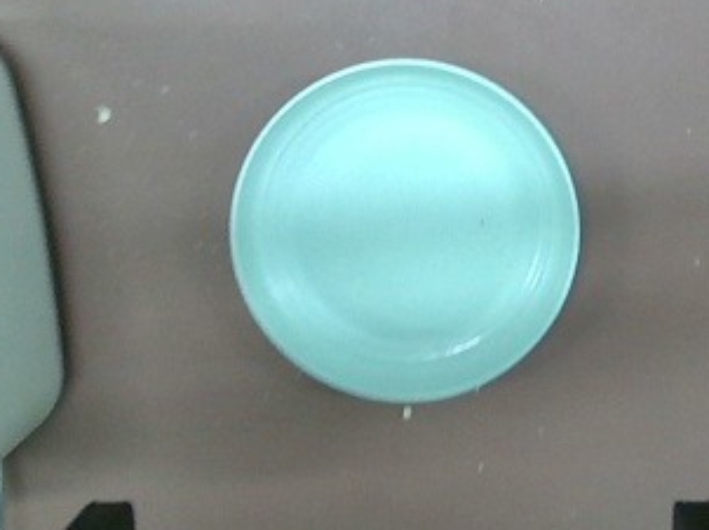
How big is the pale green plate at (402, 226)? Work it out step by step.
Actual span ≈ 19.8 cm
Edge pixels: (240, 175), (569, 285)
Span in pixels = √((569 - 240)² + (285 - 175)²) = 347 px
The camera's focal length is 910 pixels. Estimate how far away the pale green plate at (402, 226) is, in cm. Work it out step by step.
Depth = focal length · actual span / span in pixels = 910 · 19.8 / 347 = 51.9 cm
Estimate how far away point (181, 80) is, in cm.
52.7
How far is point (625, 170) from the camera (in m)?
0.539
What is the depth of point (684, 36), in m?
0.528
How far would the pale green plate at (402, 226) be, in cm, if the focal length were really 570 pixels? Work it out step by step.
Depth = focal length · actual span / span in pixels = 570 · 19.8 / 347 = 32.5 cm
